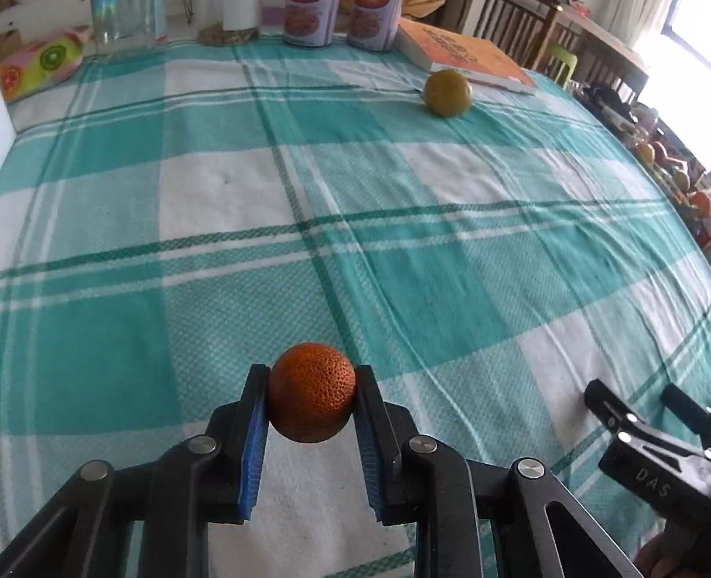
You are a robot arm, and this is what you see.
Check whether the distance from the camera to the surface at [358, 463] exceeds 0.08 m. yes
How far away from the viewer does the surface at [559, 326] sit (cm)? 20.7 cm
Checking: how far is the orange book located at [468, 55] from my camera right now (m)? 0.410 m
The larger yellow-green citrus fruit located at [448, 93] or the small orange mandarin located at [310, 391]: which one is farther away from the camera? the larger yellow-green citrus fruit
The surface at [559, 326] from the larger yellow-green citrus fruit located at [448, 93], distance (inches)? 8.9 in
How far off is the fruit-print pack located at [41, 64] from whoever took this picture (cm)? 21.6 cm
